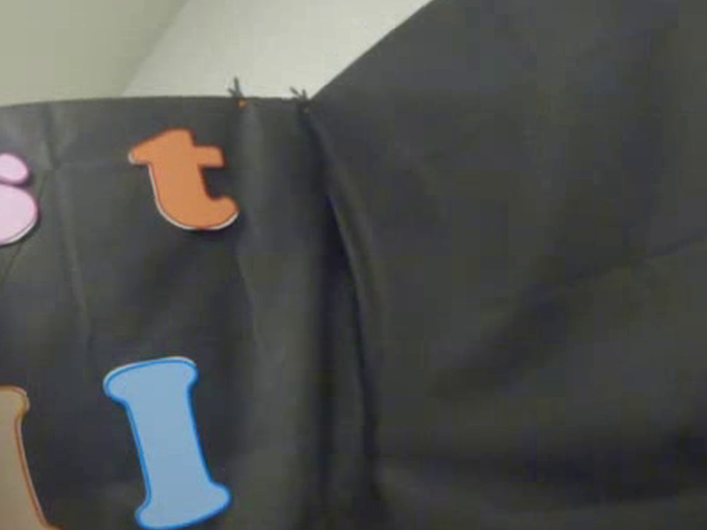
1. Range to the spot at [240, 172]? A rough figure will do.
119 centimetres
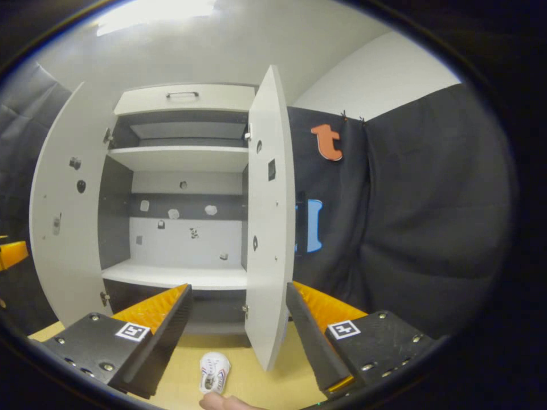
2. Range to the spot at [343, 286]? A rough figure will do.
101 centimetres
